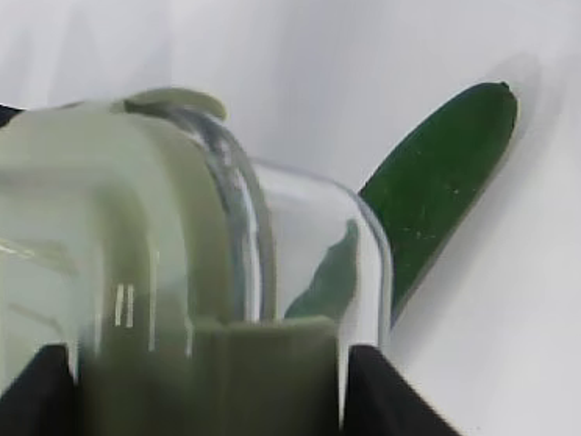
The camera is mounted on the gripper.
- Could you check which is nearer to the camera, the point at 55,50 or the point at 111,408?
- The point at 111,408.
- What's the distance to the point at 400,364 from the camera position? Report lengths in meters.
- 0.366 m.
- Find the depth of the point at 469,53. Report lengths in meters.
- 0.376 m.
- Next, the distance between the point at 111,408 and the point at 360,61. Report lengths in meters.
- 0.342 m.
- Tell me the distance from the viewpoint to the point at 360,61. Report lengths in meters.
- 0.418 m.
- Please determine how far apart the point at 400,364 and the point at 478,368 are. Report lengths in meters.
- 0.039 m.
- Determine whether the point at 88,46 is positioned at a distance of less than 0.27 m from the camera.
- No.
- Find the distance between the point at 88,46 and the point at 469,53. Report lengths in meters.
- 0.345 m.
